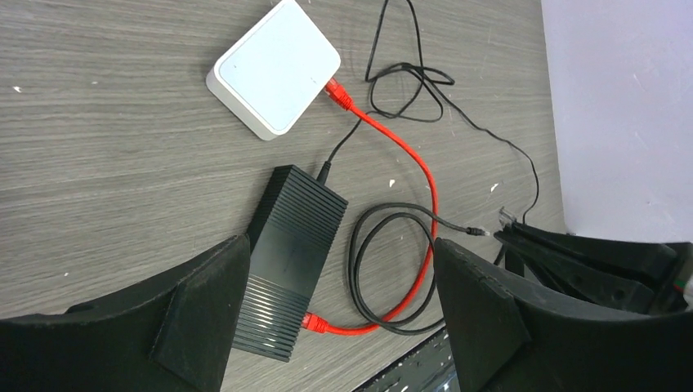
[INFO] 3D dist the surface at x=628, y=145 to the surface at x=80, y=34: 32.6 inches
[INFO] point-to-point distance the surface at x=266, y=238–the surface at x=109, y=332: 7.9 inches
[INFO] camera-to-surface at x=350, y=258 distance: 13.6 inches
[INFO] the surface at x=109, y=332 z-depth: 2.4 inches
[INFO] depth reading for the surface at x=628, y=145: 26.0 inches
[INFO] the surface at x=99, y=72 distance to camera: 8.6 inches
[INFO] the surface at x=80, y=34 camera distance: 8.4 inches
